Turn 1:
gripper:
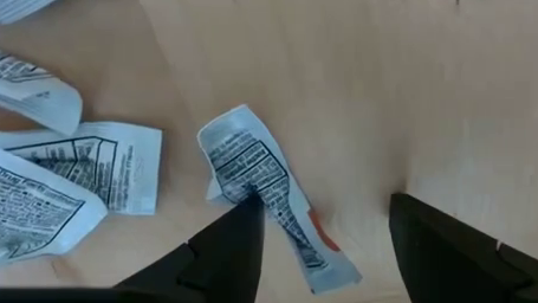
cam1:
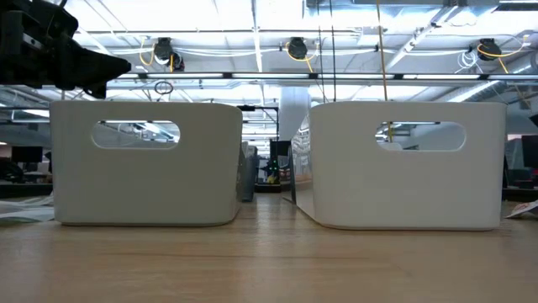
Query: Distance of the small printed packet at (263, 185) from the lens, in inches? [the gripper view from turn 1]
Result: 4.1in
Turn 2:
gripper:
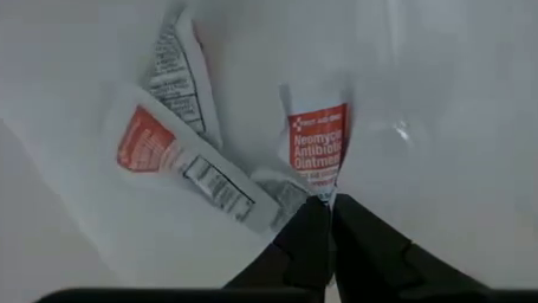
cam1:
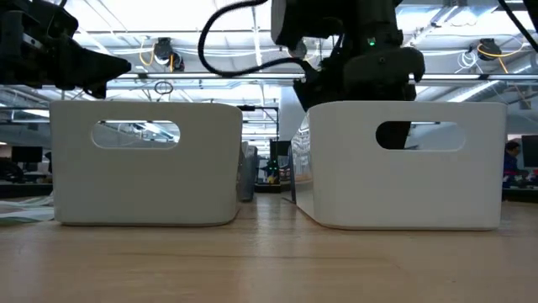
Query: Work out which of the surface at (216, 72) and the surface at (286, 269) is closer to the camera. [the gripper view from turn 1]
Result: The surface at (216, 72)
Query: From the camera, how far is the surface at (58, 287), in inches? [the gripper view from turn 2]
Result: 6.4in
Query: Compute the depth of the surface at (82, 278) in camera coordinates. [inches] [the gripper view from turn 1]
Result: 5.2in
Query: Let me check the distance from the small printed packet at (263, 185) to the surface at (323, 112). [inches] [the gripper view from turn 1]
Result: 1.1in
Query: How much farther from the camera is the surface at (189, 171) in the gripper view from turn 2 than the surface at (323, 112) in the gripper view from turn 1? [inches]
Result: 1.3in
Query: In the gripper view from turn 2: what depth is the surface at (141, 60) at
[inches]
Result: 4.6in
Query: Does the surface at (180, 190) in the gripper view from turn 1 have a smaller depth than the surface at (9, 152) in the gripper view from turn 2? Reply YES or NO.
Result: YES
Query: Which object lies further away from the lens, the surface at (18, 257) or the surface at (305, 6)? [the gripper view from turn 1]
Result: The surface at (18, 257)
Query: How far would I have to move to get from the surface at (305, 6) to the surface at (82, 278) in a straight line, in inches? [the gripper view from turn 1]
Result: 4.5in
